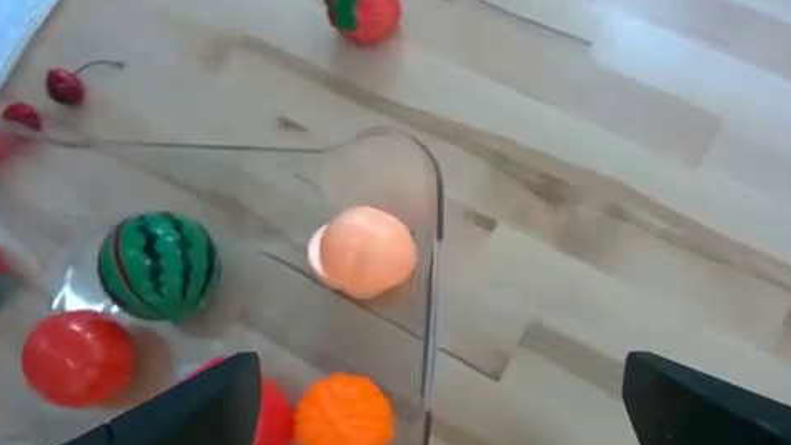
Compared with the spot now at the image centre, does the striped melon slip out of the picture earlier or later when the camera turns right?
earlier
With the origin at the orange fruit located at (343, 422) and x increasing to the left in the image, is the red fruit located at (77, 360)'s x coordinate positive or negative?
positive
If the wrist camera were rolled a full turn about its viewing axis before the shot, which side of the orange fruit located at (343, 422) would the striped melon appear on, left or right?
left
